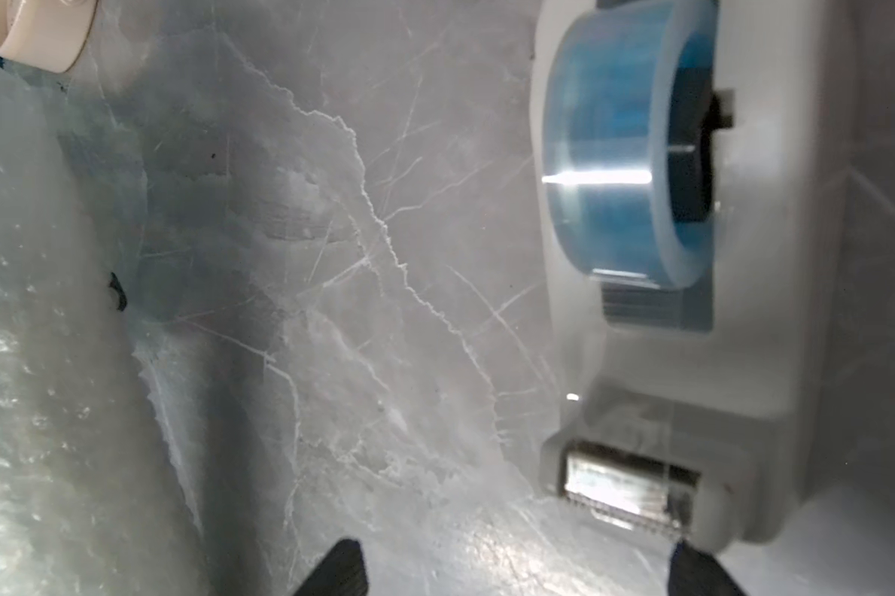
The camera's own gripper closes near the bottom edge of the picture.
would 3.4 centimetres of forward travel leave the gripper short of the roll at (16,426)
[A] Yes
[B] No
[A] Yes

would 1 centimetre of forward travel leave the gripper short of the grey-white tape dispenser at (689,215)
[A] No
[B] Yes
[B] Yes

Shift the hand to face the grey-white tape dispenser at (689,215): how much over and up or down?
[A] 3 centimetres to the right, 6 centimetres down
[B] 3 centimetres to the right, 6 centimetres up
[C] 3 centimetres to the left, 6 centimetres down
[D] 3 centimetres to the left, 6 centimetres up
[B] 3 centimetres to the right, 6 centimetres up

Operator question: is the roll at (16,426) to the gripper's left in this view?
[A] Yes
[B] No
[A] Yes

